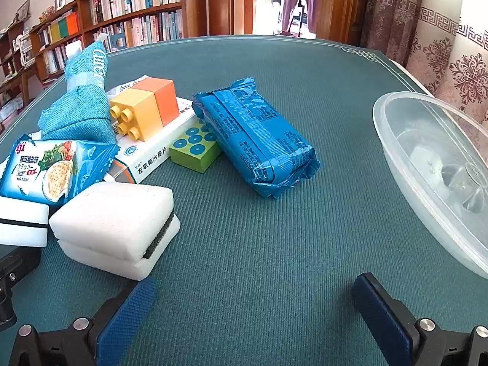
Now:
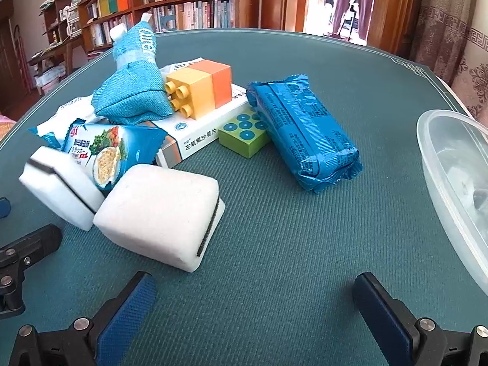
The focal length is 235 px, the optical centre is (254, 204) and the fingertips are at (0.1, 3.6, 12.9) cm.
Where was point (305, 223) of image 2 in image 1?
[268, 231]
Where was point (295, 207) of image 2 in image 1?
[255, 217]
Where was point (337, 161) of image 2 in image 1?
[291, 163]
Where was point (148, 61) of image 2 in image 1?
[97, 85]
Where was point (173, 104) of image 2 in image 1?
[120, 129]
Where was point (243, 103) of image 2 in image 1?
[190, 116]
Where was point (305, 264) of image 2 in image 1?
[274, 274]
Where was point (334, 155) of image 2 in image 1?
[288, 156]
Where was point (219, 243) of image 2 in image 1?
[183, 265]
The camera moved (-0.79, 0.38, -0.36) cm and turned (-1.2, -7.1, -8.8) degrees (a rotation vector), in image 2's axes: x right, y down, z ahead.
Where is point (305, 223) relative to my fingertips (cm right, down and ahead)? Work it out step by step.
Match in image 1: (268, 231)
Lens distortion: too large to triangulate
Estimated depth ≈ 13.2 cm
Right of the camera = (x − centre x) × depth ÷ focal length = (305 − 254) × 13.2 ÷ 235 = 2.9 cm
Down from the camera = (y − centre y) × depth ÷ focal length = (223 − 204) × 13.2 ÷ 235 = 1.1 cm
Offset = (right, down, depth) − fingertips = (2.9, 1.1, 13.2) − (0.1, 3.6, 12.9) = (2.8, -2.5, 0.3) cm
Would closing now pinch that exact spot? no
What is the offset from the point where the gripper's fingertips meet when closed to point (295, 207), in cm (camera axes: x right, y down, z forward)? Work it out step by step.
Match in image 1: (255, 217)
Lens distortion: small
Corrected for the turn = (255, 217) rotated by (1.2, 7.1, 8.8) degrees = (283, 214)
Shift in x = 283 − 295 = -12 px
Pixels from centre = 283 − 254 = 29 px
Depth = (focal length × move right − pixels from centre × move ahead) ÷ shift = (235 × (-0.79) − 29 × (-0.36)) ÷ (-12) = (-185.65 − (-10.44)) ÷ (-12) = -175.21 ÷ (-12) = 14.6 cm
Right of the camera = (x − centre x) × depth ÷ focal length = (295 − 254) × 14.6 ÷ 235 = 2.5 cm
Down from the camera = (y − centre y) × depth ÷ focal length = (207 − 204) × 14.6 ÷ 235 = 0.2 cm
Offset = (right, down, depth) − fingertips = (2.5, 0.2, 14.6) − (0.1, 3.6, 12.9) = (2.4, -3.4, 1.7) cm
Would closing now pinch that exact spot? no
